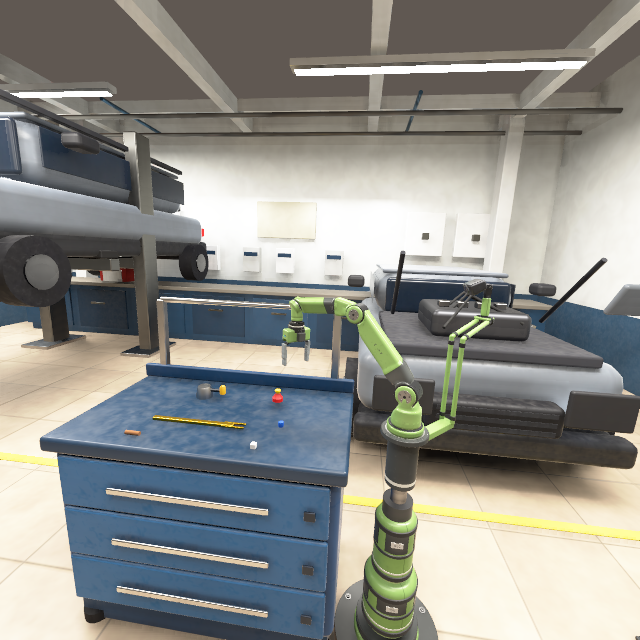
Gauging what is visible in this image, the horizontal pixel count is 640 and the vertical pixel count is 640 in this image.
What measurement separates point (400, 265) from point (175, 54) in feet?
12.86

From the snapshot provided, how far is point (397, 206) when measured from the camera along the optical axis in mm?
6308

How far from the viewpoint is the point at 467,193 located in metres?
6.11

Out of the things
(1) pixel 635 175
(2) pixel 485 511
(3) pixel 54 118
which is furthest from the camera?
(1) pixel 635 175

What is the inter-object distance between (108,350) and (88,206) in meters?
2.22

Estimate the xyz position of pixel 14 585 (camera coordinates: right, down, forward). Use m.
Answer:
(-1.403, 1.220, 1.505)

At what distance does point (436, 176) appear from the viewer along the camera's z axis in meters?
6.12

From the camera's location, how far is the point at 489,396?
216.1 cm

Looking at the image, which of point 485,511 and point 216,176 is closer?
point 485,511

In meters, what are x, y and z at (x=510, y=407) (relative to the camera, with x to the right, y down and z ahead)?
(1.189, 0.546, 2.045)

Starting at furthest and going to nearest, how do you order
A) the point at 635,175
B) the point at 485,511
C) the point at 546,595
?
the point at 635,175
the point at 485,511
the point at 546,595

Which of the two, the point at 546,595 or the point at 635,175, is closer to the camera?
the point at 546,595

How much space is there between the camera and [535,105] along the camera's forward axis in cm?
482.5

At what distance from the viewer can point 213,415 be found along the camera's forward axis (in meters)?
1.38

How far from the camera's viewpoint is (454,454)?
2631 millimetres

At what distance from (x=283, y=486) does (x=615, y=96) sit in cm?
666.1

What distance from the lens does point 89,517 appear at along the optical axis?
4.045ft

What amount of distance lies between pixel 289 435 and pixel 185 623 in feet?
2.97

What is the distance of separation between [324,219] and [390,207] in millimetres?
1299

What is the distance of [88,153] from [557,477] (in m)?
5.21

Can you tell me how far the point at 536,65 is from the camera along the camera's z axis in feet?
11.45

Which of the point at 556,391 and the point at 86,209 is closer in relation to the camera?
the point at 556,391

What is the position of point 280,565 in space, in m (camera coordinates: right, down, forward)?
(-0.140, 0.872, 1.164)
